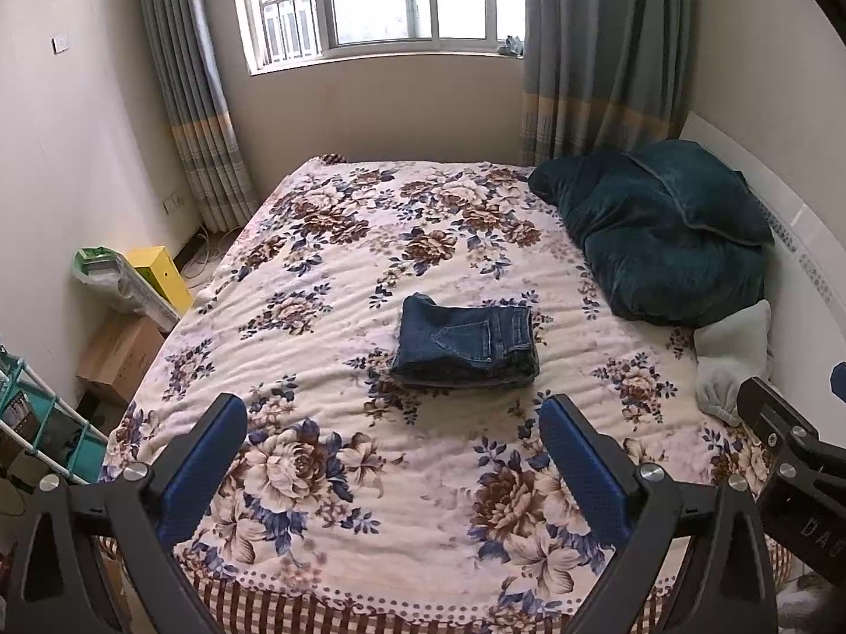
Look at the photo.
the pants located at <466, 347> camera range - 697 mm.
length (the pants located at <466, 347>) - 286 mm.
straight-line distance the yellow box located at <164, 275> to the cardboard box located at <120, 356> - 463 mm.
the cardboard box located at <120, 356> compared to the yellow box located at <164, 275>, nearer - The cardboard box.
